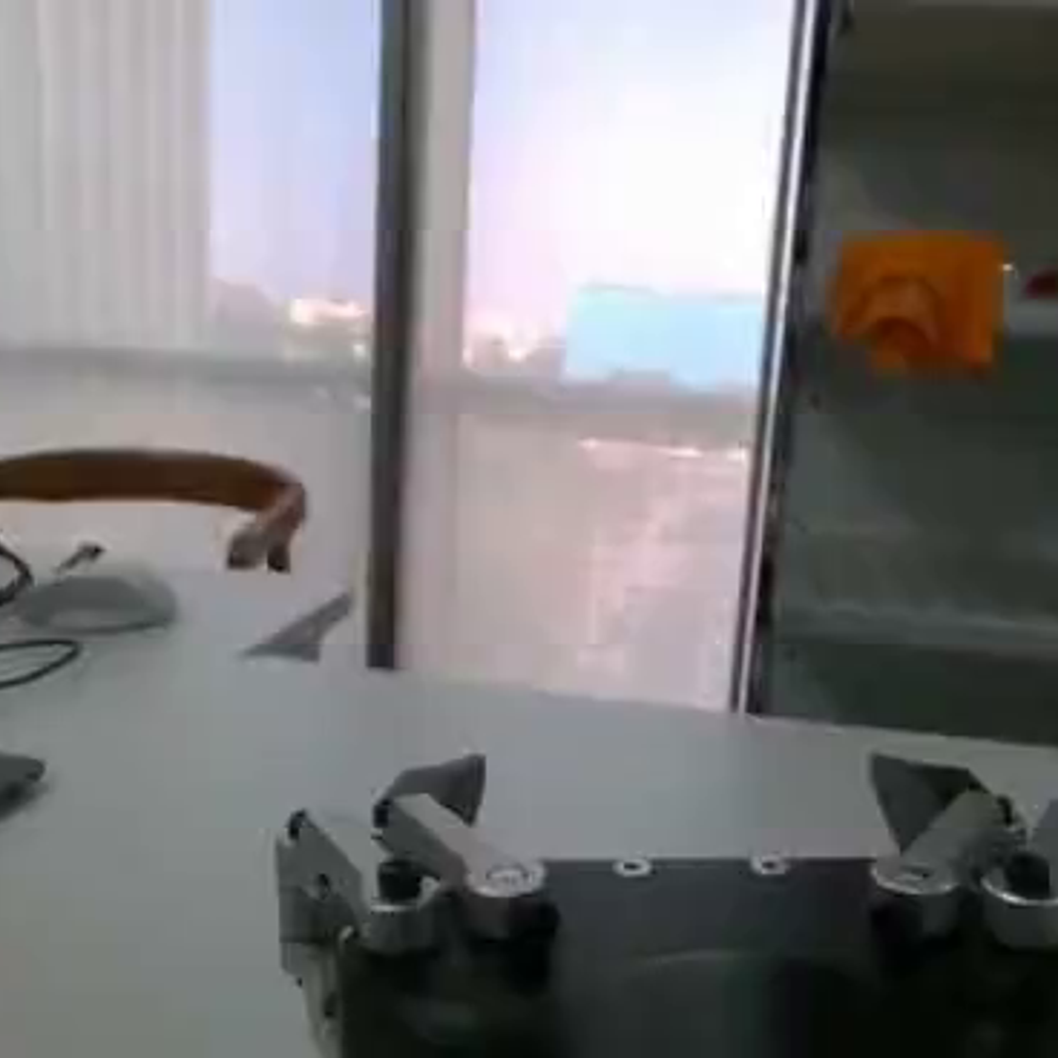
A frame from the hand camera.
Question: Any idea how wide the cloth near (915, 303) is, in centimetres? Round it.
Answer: around 18 centimetres

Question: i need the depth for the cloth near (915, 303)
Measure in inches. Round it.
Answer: around 40 inches

